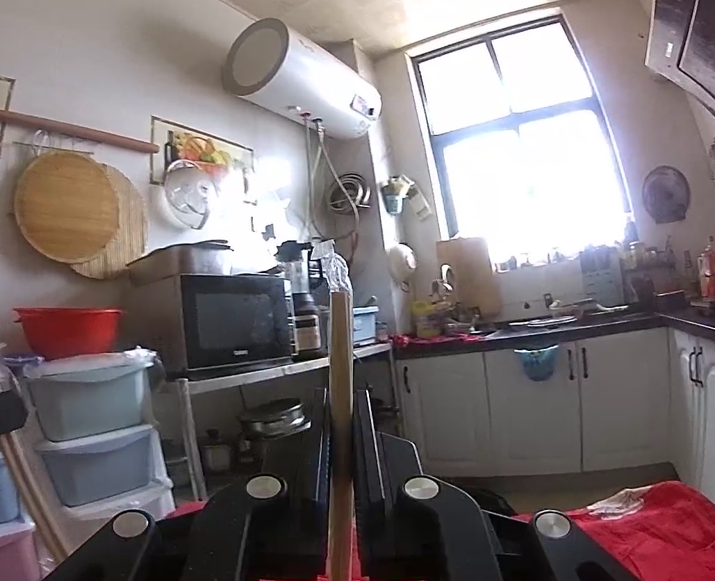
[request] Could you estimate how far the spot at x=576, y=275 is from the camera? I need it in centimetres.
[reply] ~206.1 cm.
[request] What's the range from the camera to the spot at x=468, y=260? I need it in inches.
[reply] ~92.3 in.
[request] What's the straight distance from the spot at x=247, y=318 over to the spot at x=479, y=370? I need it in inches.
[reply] ~41.8 in.
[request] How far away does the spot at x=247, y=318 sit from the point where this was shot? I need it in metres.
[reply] ~1.212 m.
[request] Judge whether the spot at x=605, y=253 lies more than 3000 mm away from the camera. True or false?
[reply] False.
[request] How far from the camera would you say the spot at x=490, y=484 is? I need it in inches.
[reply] ~69.6 in.
